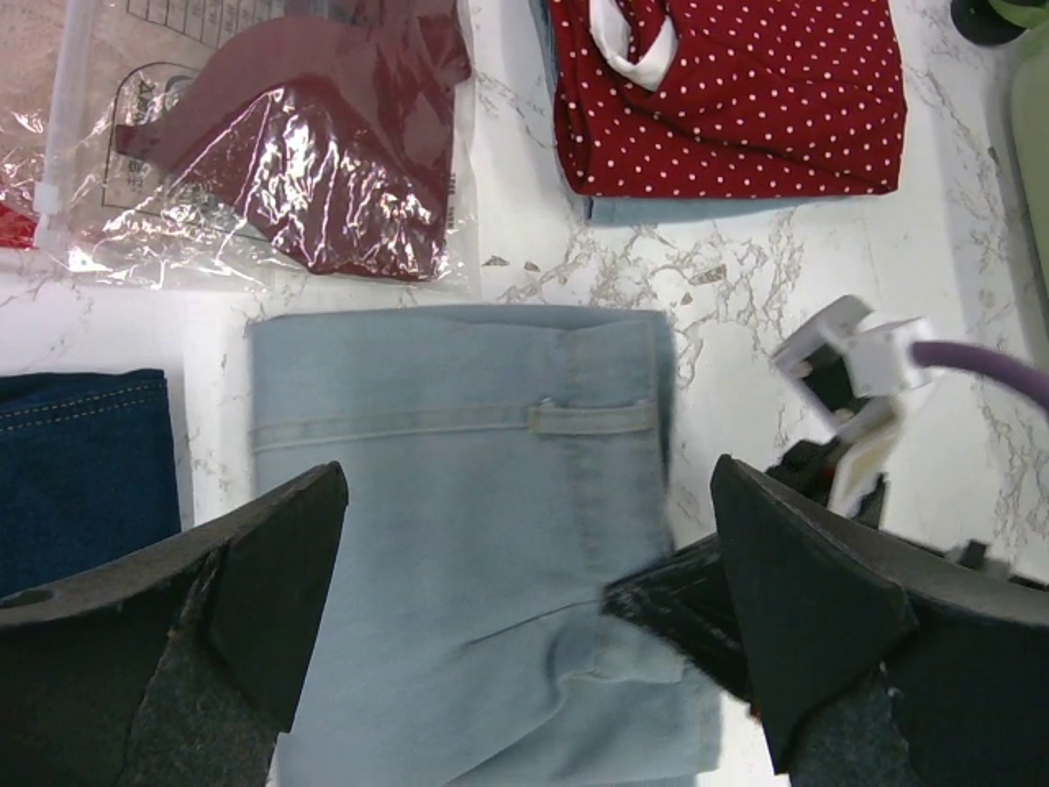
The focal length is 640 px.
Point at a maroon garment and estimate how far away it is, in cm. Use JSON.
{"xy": [315, 123], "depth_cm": 30.7}
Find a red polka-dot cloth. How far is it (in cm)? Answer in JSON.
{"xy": [777, 102], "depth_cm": 34.3}
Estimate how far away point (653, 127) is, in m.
0.344
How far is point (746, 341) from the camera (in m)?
0.374
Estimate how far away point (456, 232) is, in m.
0.353
